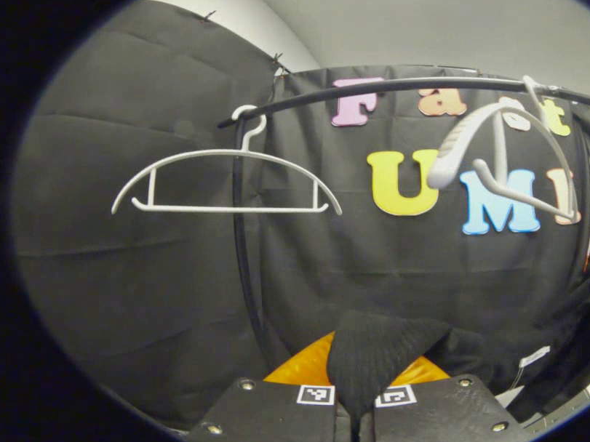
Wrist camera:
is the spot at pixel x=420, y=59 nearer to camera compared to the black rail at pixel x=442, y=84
nope

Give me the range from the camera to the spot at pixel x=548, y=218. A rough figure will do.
~53 cm

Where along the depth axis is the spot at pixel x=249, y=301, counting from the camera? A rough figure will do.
~42 cm

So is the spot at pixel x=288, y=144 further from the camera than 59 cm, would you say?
yep

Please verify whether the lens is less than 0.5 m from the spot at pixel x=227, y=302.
nope

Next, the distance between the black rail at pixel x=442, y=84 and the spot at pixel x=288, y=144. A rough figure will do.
~92 cm

